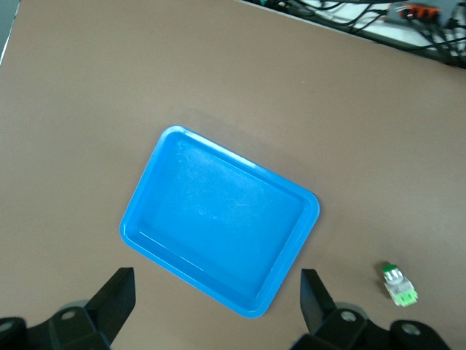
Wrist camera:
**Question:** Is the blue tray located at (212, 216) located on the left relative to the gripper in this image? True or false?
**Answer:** True.

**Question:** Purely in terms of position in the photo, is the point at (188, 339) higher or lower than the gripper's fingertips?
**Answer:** Lower.

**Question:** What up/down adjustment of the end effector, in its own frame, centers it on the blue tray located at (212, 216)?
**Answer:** Down: 0.049 m.

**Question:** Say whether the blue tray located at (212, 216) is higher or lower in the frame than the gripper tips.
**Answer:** Higher.

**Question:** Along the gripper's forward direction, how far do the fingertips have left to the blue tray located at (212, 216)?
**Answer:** 0.394 m.

